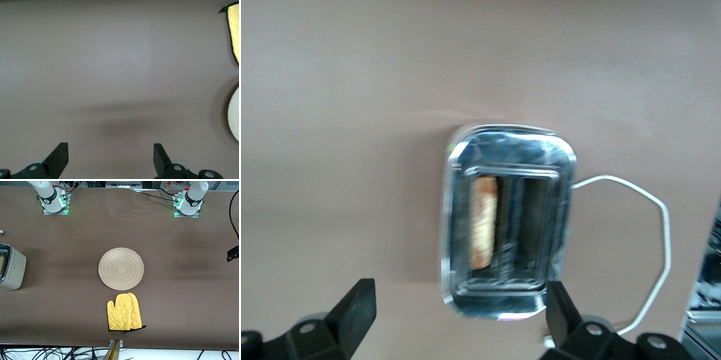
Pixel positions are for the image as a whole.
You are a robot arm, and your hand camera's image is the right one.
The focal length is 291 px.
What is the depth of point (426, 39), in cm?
45.8
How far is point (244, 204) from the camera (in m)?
0.476
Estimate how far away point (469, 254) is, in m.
0.358
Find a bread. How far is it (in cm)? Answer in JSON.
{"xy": [483, 222], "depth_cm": 35.3}
